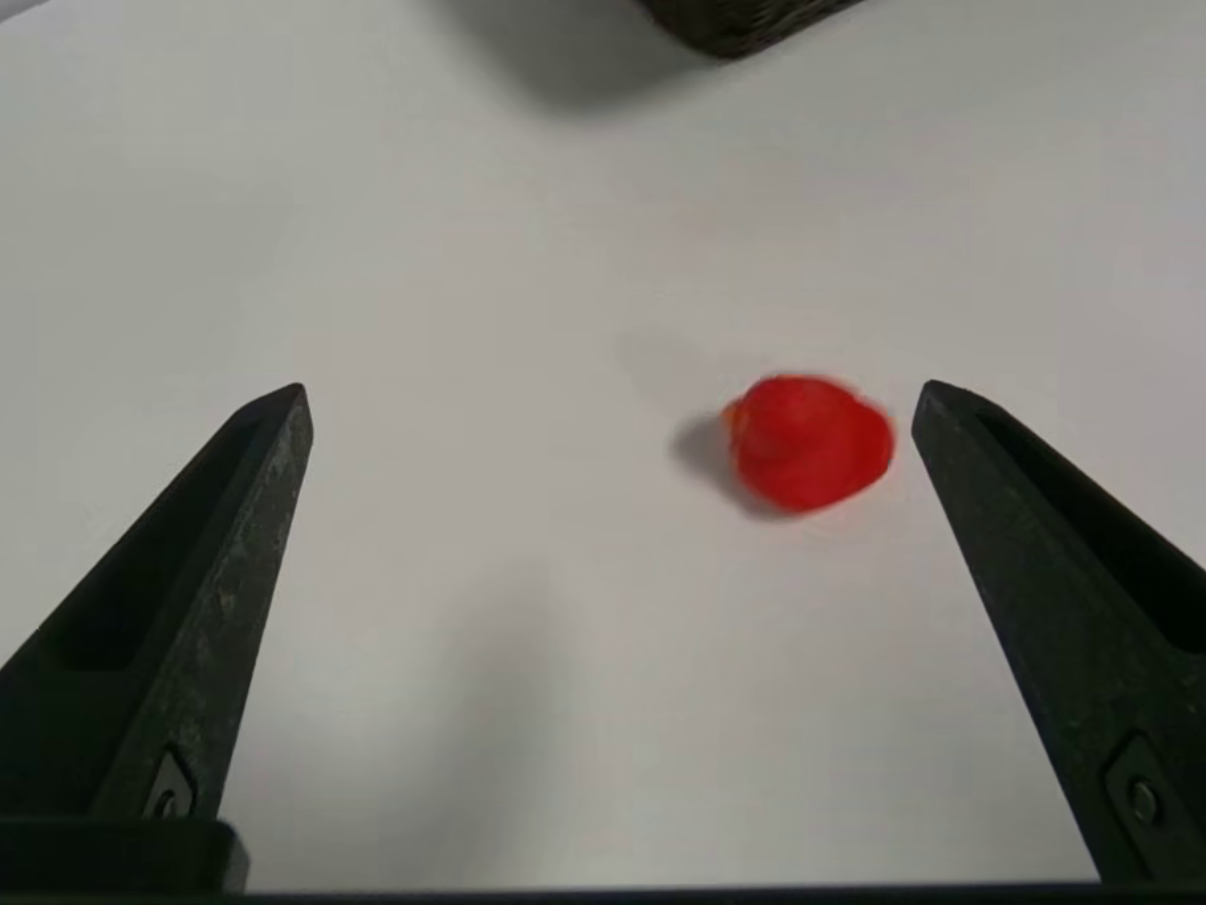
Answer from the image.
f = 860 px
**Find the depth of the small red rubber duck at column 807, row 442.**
Approximately 26.5 cm

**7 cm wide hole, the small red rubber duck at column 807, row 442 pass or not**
Yep

